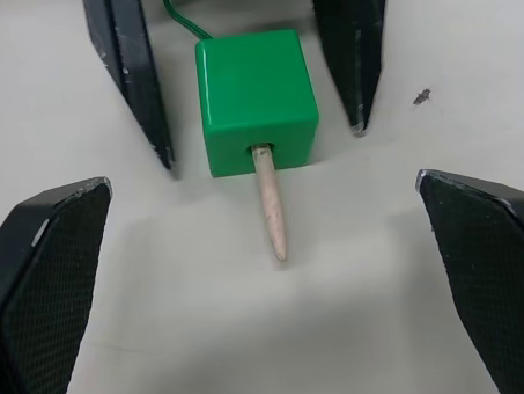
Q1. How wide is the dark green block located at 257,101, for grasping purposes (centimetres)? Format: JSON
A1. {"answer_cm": 2.8}

